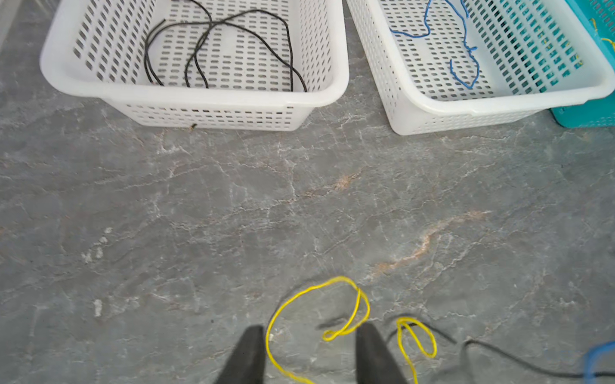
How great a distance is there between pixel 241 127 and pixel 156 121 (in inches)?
3.57

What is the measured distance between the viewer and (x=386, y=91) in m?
0.361

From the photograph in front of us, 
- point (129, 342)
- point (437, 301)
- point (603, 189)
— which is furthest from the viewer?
point (603, 189)

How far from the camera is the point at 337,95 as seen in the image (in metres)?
0.262

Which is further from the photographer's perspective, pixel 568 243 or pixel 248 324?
pixel 568 243

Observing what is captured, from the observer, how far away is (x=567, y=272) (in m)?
0.348

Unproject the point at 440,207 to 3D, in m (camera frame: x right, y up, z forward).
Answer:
(0.160, -0.016, 0.355)

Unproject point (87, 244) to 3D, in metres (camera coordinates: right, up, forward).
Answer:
(-0.218, -0.048, 0.287)

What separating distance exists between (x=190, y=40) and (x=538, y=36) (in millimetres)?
468

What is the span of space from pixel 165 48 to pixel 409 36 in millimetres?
354

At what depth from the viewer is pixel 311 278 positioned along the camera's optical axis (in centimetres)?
30.5

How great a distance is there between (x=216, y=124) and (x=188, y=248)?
0.128 m

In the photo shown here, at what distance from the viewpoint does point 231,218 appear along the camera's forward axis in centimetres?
31.6

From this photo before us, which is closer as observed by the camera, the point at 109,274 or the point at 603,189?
the point at 109,274

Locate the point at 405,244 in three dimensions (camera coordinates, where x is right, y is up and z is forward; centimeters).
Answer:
(11.1, -5.5, 33.2)

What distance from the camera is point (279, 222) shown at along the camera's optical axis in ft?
1.056

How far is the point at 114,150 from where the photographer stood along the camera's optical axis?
0.325 metres

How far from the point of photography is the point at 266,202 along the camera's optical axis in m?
0.327

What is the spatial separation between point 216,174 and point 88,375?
201 mm

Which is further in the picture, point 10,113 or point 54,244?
point 10,113

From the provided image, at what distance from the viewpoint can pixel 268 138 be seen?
1.170 ft

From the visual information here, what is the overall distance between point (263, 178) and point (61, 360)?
235 millimetres

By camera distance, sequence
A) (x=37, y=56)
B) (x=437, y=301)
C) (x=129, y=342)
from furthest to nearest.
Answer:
(x=37, y=56), (x=437, y=301), (x=129, y=342)
